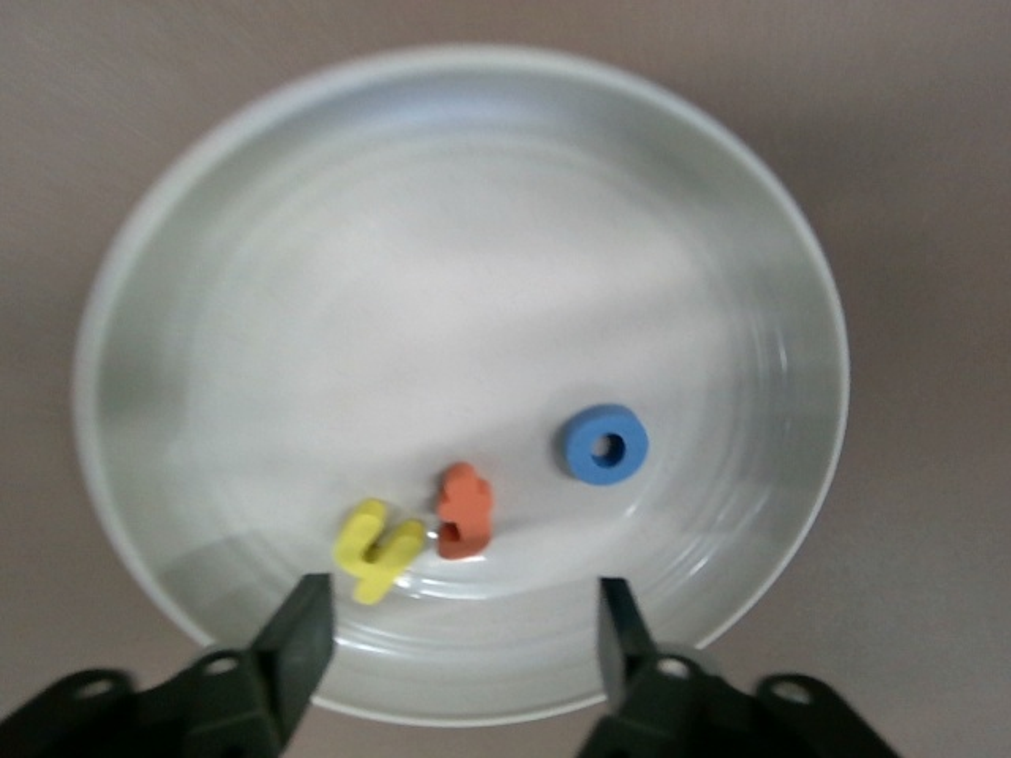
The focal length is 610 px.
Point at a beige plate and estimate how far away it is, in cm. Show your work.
Location: (237, 255)
Endpoints: (73, 387), (847, 387)
Apparent span = 847 - 73 = 774 px
Real span ≈ 19.1 cm
Depth = focal length × real span / apparent span = 610 × 19.1 / 774 = 15.1 cm
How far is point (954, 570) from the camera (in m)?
0.227
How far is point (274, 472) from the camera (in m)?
0.181
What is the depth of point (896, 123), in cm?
15.9
